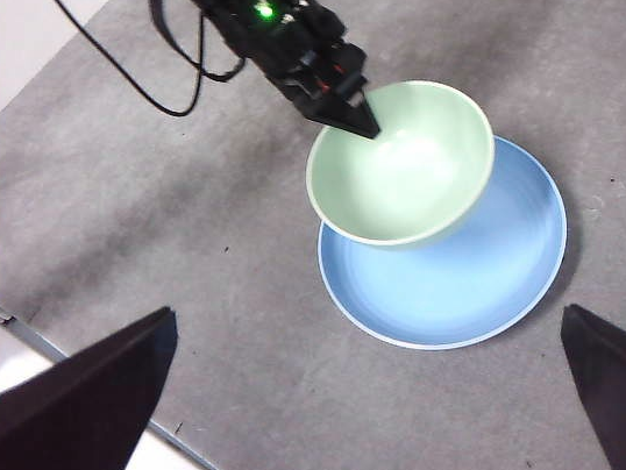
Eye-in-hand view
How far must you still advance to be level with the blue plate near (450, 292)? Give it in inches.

9.8 inches.

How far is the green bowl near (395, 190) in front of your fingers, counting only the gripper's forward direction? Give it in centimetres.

28.2 centimetres.

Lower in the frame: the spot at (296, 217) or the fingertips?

The fingertips.

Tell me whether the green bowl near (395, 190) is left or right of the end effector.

Right.

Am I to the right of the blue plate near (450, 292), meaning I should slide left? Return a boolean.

False

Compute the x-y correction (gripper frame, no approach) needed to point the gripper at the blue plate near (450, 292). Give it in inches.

Right 2.5 inches / down 5.7 inches.

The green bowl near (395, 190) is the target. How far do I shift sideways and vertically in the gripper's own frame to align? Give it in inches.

Right 0.8 inches / down 2.8 inches.

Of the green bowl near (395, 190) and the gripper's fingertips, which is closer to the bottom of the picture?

The gripper's fingertips.

